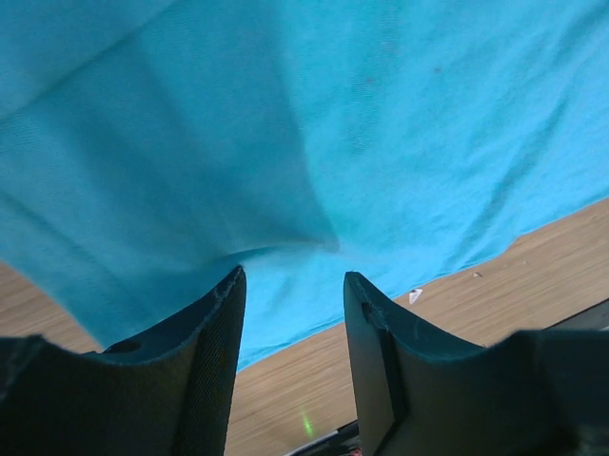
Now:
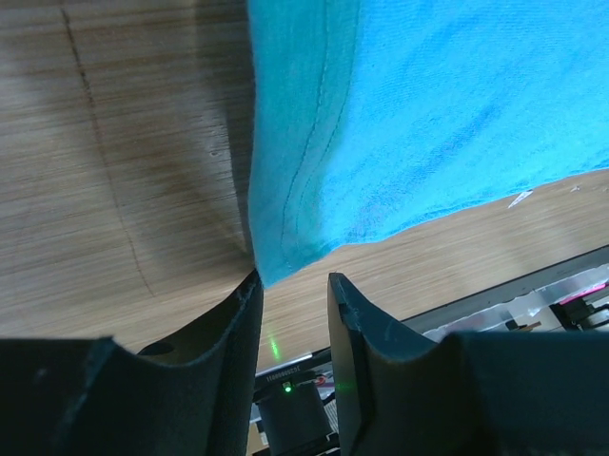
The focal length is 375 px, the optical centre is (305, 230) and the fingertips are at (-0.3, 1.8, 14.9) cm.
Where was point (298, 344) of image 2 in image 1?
[328, 416]
